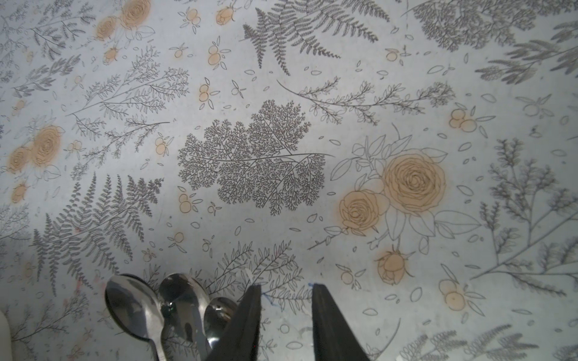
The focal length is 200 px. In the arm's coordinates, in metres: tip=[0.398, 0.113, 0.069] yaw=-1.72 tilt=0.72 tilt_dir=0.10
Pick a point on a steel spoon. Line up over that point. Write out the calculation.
Steel spoon: at (185, 300)
Where the gripper would land: (303, 274)
Error right in the image ≈ -0.081 m
Error up in the image ≈ -0.017 m
Image right, in the arm's axes = (cos(yaw), sin(yaw)) = (cos(-1.72), sin(-1.72)) = (-0.149, -0.989)
Image up, in the arm's axes = (-sin(yaw), cos(yaw)) = (0.989, -0.149)
Move = error right * image right + error up * image up = -0.081 * (-0.149, -0.989) + (-0.017) * (0.989, -0.149) = (-0.005, 0.083) m
Target = tip + move = (0.398, 0.113) + (-0.005, 0.083) = (0.393, 0.196) m
Distance to move = sqrt((-0.005)^2 + 0.083^2) = 0.083 m
Lined up before moving (within 0.02 m)? 0.083 >= 0.02, so no
